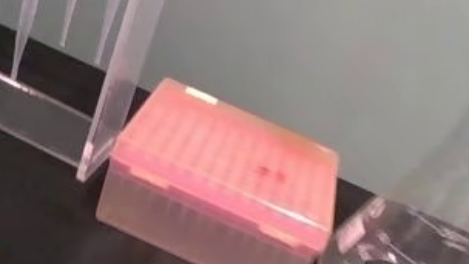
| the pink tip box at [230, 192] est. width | 11.5 centimetres |
